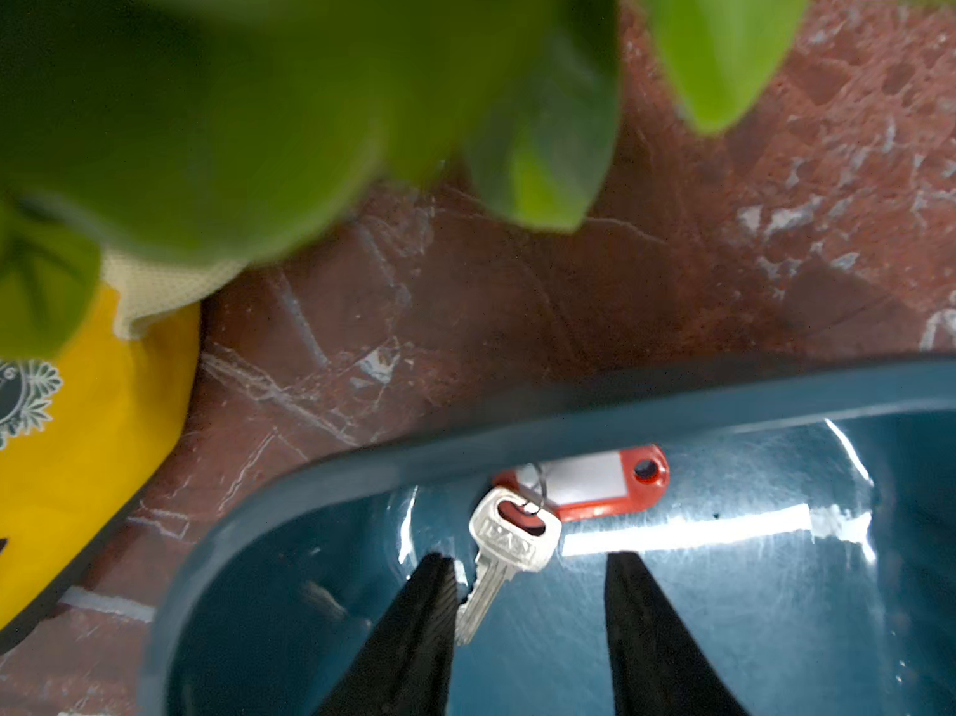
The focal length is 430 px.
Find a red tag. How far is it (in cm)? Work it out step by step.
Position in the image: (614, 482)
Endpoints: (525, 496), (669, 474)
Apparent span = sqrt((669 - 525)^2 + (496 - 474)^2) = 146 px
Actual span ≈ 4.0 cm
Depth = focal length * actual span / apparent span = 430 * 4.0 / 146 = 11.8 cm
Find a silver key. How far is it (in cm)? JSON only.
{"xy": [512, 553], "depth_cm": 12.3}
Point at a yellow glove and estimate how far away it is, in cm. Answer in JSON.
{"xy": [51, 440], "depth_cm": 11.9}
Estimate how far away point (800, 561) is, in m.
0.115
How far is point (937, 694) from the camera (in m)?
0.108
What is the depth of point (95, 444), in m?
0.119
